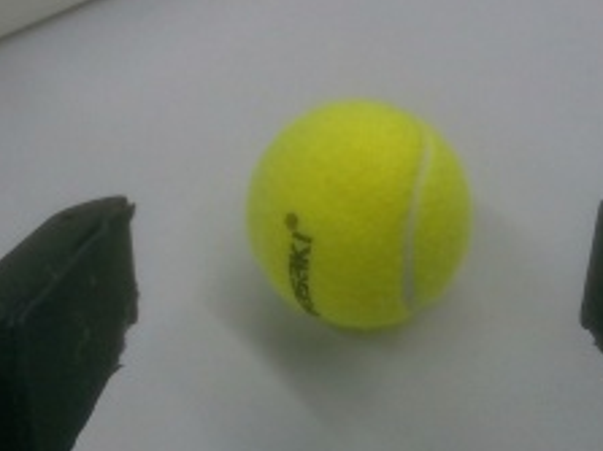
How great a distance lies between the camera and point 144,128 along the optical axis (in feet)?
0.838

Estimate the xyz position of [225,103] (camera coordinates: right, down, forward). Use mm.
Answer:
(-34, -56, 265)

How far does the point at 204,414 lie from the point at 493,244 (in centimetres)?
11.7

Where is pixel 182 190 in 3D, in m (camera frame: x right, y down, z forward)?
(-0.047, -0.014, 0.233)

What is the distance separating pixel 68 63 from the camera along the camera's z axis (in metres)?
0.285

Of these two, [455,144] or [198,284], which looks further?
[455,144]

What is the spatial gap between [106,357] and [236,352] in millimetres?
111

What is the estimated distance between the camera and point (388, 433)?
17.5cm

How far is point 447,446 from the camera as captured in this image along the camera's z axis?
0.173 m

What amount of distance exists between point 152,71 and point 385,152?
16.7cm

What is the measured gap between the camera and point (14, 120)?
25.9 centimetres

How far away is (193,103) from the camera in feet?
0.871

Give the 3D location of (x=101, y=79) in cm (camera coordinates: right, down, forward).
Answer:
(-9.5, -7.0, 27.7)

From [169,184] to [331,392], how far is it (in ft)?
0.345

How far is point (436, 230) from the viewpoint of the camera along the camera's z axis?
0.156 metres

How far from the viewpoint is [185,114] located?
26.0 centimetres

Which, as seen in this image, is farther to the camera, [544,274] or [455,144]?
[455,144]

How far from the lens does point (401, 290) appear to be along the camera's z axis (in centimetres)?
16.0

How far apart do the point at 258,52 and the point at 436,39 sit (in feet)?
0.301

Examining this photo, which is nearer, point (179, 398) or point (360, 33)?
point (179, 398)

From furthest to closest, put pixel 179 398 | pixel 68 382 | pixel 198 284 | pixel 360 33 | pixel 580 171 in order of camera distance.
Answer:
1. pixel 360 33
2. pixel 580 171
3. pixel 198 284
4. pixel 179 398
5. pixel 68 382

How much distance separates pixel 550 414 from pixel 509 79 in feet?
0.529

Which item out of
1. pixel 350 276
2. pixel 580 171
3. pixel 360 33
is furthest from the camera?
pixel 360 33
